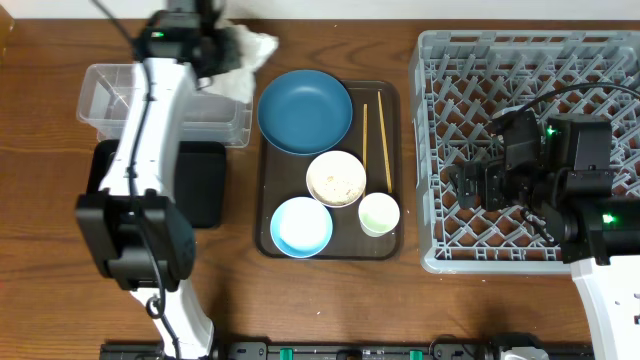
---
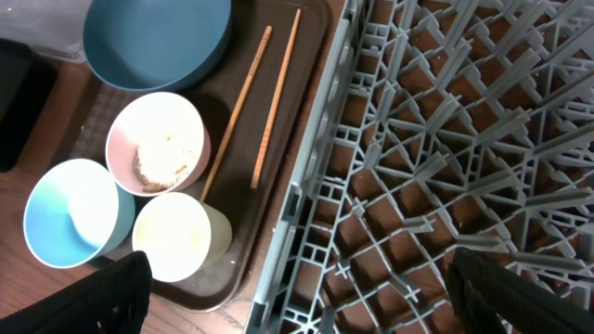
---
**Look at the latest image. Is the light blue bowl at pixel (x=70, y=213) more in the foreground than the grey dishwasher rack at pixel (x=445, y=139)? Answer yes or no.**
No

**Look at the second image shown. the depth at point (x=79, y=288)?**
Roughly 7.1 centimetres

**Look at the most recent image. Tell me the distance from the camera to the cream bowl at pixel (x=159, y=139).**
Roughly 37.2 centimetres

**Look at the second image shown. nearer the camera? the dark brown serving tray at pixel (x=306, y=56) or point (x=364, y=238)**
Point (x=364, y=238)

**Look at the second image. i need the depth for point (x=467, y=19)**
Roughly 30.9 centimetres

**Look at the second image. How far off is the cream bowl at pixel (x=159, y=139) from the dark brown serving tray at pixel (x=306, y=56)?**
Roughly 21.1 centimetres

